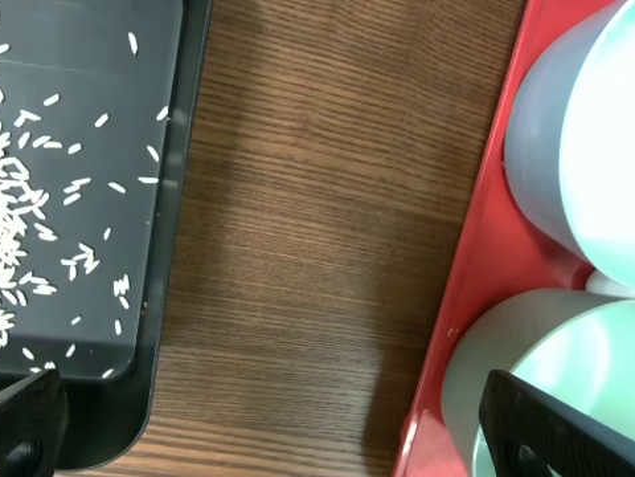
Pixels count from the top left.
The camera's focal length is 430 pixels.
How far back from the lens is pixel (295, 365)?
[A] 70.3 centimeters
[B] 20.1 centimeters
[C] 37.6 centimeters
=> B
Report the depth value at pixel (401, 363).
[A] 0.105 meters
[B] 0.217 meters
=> B
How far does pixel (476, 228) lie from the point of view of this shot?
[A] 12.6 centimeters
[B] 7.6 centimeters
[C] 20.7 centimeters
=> C
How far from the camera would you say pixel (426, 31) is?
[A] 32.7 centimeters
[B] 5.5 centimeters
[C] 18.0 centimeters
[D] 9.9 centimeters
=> C
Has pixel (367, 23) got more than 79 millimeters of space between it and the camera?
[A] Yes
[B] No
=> A
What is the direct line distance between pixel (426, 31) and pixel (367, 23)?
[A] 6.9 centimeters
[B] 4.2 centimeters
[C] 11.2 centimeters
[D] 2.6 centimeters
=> D
